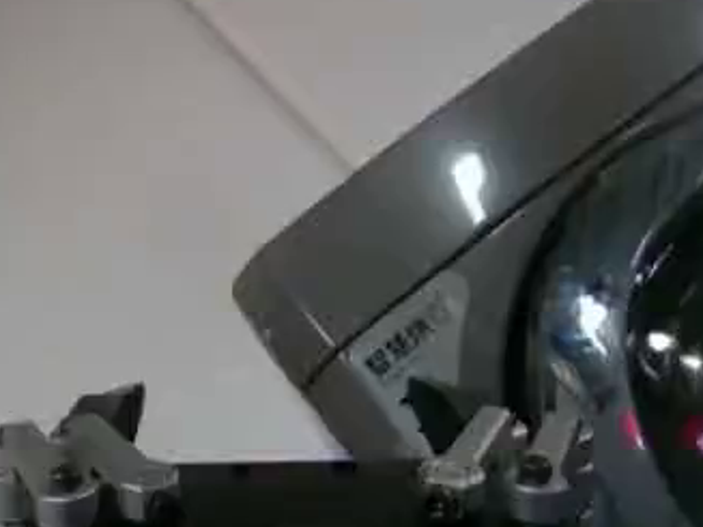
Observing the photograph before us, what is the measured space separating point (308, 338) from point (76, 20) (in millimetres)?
1832

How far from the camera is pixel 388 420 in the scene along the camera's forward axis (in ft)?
1.94

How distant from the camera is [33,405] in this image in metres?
1.45

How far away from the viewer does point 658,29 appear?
28.92 inches

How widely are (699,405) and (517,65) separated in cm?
35.3

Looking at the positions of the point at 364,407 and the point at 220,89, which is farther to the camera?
the point at 220,89

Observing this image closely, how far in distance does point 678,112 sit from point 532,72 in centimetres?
13.7

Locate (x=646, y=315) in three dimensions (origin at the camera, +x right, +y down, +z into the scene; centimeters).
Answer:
(23.8, 4.2, 62.5)

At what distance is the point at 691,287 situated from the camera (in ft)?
2.08

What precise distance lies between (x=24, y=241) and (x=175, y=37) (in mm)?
727

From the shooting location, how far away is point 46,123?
1862 millimetres

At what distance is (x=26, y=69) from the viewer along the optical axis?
198.1 cm

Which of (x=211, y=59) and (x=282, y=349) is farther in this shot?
(x=211, y=59)

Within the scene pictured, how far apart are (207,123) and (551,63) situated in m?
1.20

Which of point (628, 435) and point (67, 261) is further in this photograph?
point (67, 261)

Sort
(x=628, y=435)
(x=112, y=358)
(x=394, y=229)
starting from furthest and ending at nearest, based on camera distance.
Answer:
(x=112, y=358) → (x=394, y=229) → (x=628, y=435)

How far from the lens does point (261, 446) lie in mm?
1347

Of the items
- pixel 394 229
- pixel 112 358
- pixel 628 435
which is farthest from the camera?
pixel 112 358

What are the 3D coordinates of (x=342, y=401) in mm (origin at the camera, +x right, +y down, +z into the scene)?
(-10, 116, 610)

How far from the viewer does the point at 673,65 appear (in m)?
0.71

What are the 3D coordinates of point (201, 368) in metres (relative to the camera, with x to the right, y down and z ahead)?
(-0.313, 0.216, 1.444)

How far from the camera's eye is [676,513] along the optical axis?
486mm

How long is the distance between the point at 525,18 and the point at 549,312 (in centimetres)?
141.6
